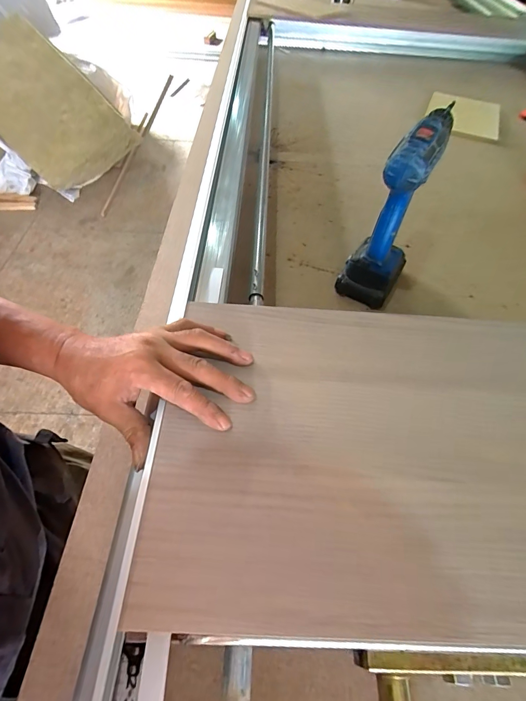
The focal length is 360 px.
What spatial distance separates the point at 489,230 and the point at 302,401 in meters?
0.595

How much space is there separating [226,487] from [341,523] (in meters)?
0.090

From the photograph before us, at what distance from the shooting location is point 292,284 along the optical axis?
576 millimetres

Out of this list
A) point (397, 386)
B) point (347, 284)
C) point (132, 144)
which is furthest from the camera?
point (132, 144)

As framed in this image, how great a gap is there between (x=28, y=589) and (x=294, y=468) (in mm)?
246

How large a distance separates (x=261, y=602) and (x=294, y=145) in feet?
2.899

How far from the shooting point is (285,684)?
0.288 metres

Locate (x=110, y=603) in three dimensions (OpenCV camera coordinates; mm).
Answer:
(-109, 181, 253)

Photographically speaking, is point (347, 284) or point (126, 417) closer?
point (126, 417)

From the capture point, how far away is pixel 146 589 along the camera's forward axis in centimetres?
23.5

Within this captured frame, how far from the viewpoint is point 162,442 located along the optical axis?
0.296 metres

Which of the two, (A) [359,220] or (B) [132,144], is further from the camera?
(B) [132,144]

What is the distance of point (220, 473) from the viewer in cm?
28.2

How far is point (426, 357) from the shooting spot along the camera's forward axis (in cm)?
35.9

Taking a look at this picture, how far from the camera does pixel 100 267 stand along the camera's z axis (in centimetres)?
193.6

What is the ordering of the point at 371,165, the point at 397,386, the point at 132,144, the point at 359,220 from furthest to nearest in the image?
the point at 132,144 → the point at 371,165 → the point at 359,220 → the point at 397,386

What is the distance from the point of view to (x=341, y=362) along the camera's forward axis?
13.78 inches

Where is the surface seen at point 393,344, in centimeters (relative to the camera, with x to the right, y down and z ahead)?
(13.4, -0.7, 36.6)

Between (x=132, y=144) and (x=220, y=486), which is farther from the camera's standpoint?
(x=132, y=144)

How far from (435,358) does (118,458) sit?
35.0cm

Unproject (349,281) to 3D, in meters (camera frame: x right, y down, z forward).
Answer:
(0.127, -0.101, 0.522)

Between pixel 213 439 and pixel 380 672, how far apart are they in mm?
197

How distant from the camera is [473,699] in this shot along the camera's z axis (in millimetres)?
287
